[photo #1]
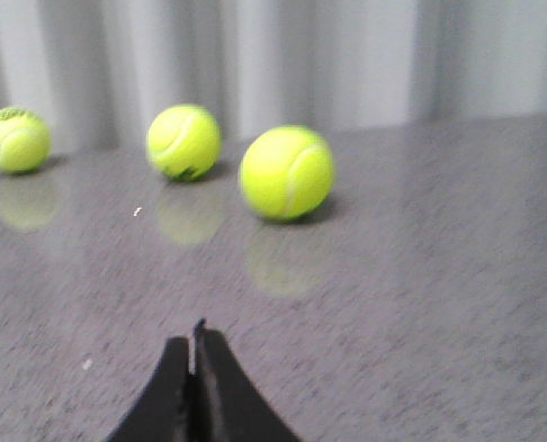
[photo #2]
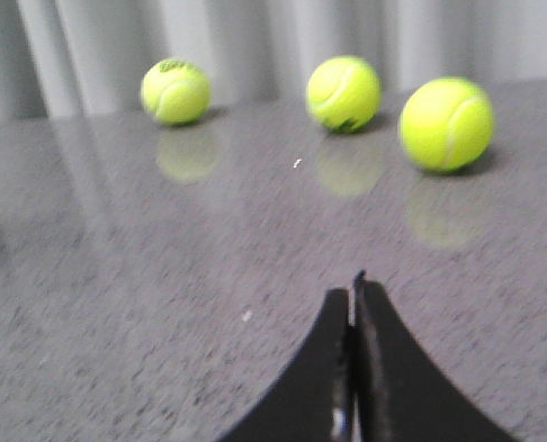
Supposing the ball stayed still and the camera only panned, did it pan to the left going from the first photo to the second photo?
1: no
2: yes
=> 2
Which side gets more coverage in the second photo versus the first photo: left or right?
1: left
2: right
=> 1
